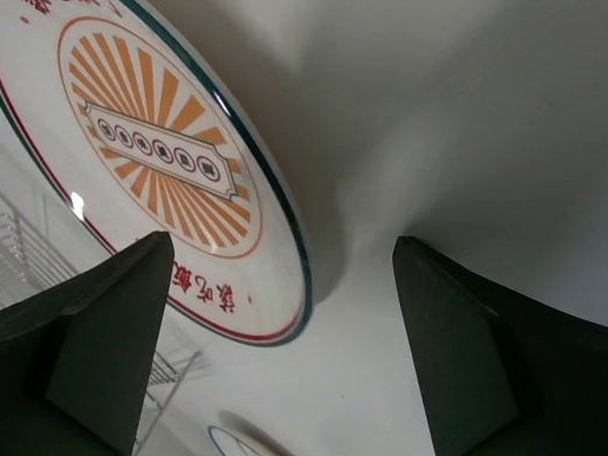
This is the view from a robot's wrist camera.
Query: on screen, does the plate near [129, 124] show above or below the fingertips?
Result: above
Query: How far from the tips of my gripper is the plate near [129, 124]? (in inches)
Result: 4.0 inches
